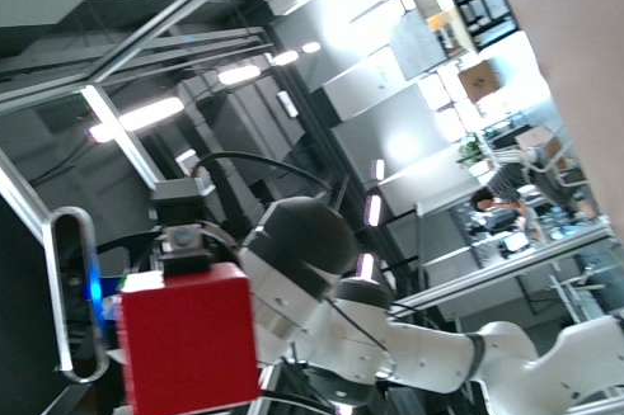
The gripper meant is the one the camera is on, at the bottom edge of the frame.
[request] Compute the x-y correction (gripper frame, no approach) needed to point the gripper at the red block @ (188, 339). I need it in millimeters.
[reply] left by 43 mm and down by 29 mm
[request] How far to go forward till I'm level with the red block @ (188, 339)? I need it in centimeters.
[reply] 14 cm
